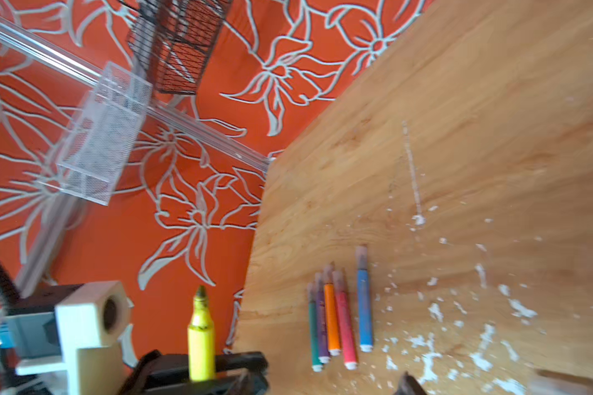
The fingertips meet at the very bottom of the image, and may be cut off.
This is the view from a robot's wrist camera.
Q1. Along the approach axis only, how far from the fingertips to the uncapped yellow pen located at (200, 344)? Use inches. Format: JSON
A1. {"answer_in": 2.7}

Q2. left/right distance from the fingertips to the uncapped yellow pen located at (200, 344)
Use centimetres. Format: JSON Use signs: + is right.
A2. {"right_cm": -7.8}

